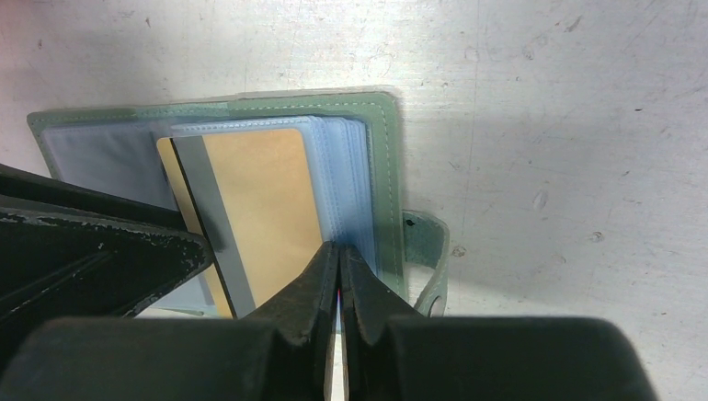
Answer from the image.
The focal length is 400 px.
How much distance separates the camera from point 275,124? Tell me briefly.
=> About 0.131 meters from the camera.
Estimate depth: point 518,131. Tell me briefly.
=> It's roughly 0.119 meters from the lens.
Could you work out the distance between point 78,286 and point 518,131? Tell me briefly.
=> That's roughly 0.141 meters.
